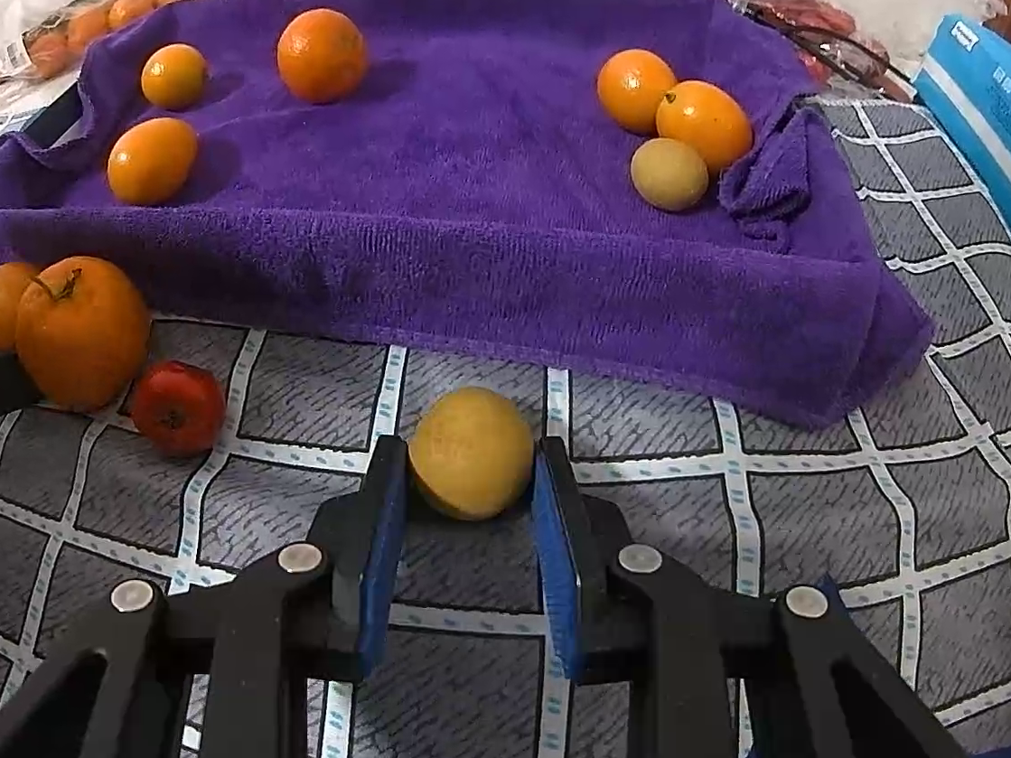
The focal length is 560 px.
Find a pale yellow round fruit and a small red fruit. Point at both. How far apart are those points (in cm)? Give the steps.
Pale yellow round fruit: pixel (471, 450), depth ≈ 10.7 cm
Small red fruit: pixel (180, 401), depth ≈ 12.0 cm
Offset across the image ≈ 7.0 cm
Depth offset = 12.0 − 10.7 = 1.3 cm
Straight-line distance = √(offset across the image² + depth offset²) = √(7.0² + 1.3²) = 7.1 cm
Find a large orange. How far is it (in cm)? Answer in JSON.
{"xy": [85, 320], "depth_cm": 11.8}
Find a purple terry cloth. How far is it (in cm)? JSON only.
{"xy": [461, 205], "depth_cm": 17.9}
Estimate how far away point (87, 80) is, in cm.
21.9
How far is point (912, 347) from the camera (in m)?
0.123
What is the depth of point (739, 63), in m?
0.198
